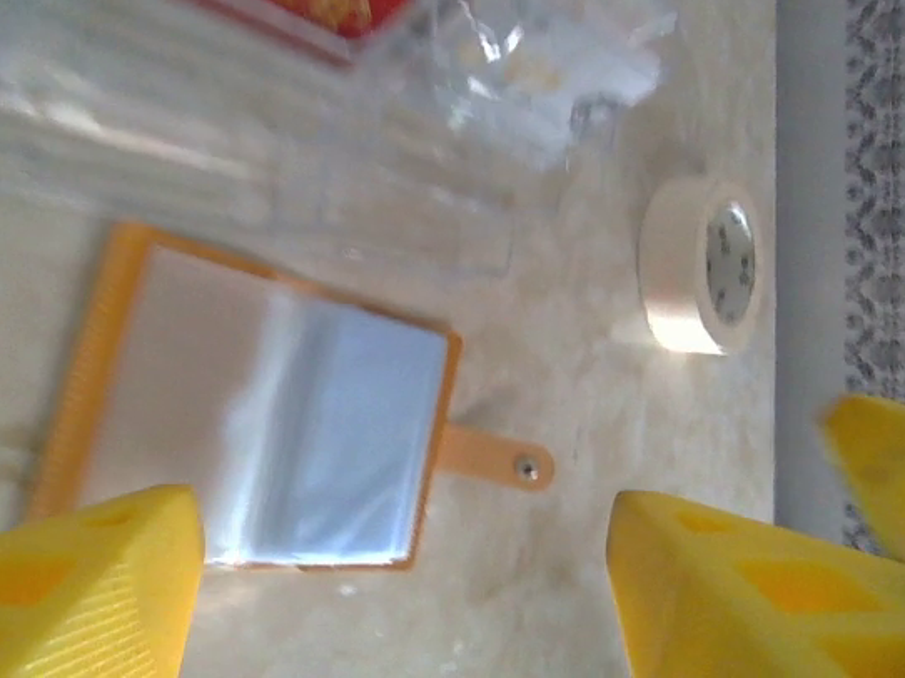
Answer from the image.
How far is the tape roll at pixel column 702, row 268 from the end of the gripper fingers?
I'd put it at 14.1 inches.

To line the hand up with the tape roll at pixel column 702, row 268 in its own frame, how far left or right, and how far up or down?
It's 7.1 inches to the right and 3.7 inches down.

